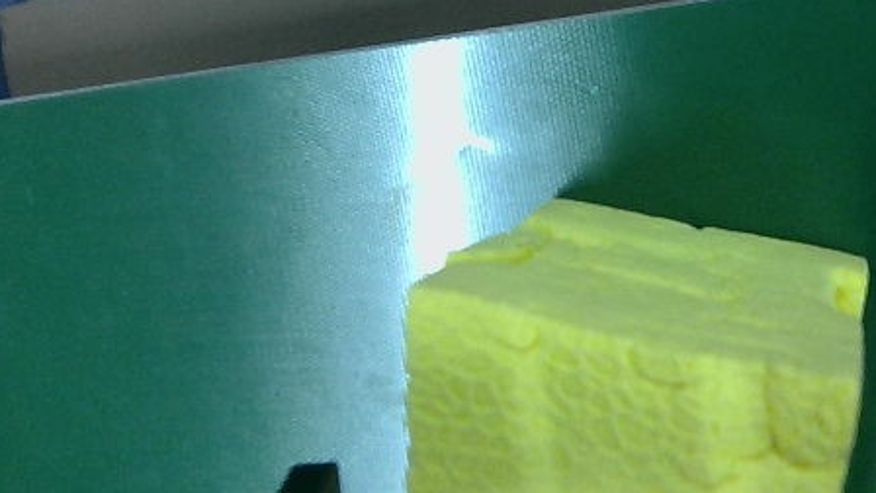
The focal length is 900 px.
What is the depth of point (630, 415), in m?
0.127
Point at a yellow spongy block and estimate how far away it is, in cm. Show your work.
Position in the image: (638, 384)
Edges: (409, 405), (854, 435)
Apparent span = √((854 − 409)² + (435 − 405)²) = 446 px
Actual span ≈ 6.5 cm
Distance from the camera = focal length × actual span / apparent span = 900 × 6.5 / 446 = 13.1 cm
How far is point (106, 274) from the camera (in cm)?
21.6
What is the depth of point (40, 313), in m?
0.224
